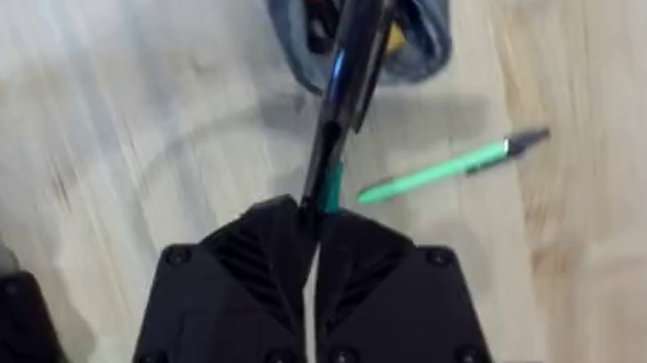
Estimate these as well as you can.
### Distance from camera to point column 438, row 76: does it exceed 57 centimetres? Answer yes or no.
No.

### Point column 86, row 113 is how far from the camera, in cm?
37.1

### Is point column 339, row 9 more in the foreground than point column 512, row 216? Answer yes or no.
Yes.

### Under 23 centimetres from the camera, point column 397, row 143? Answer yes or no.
No.

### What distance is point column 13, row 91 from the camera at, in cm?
36.6

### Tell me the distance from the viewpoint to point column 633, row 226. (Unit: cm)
40.4

